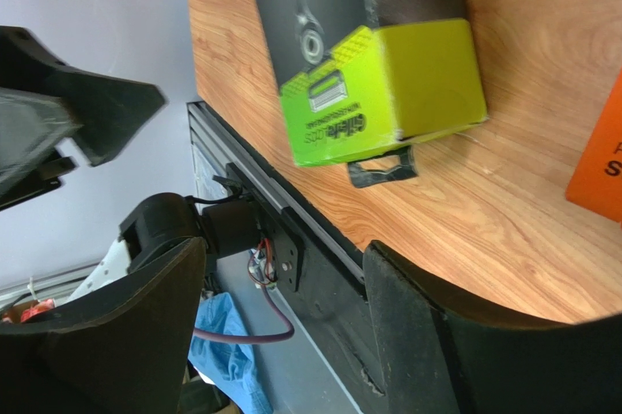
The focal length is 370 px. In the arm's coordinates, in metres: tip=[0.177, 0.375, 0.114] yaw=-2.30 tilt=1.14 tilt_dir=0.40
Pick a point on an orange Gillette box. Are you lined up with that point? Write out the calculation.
Orange Gillette box: pixel (611, 187)
Going straight down, the gripper lands at: (462, 195)
Error right in the image ≈ 0.074 m
Error up in the image ≈ 0.045 m
Image right, in the arm's axes = (cos(yaw), sin(yaw)) = (cos(-2.30), sin(-2.30)) = (-0.666, -0.746)
Image up, in the arm's axes = (-sin(yaw), cos(yaw)) = (0.746, -0.666)
Move = error right * image right + error up * image up = 0.074 * (-0.666, -0.746) + 0.045 * (0.746, -0.666) = (-0.016, -0.085) m
New position = tip + move = (0.177, 0.375) + (-0.016, -0.085) = (0.161, 0.290) m
Length of the move = sqrt((-0.016)^2 + (-0.085)^2) = 0.086 m
Lined up (within 0.02 m)? 0.086 >= 0.02, so no
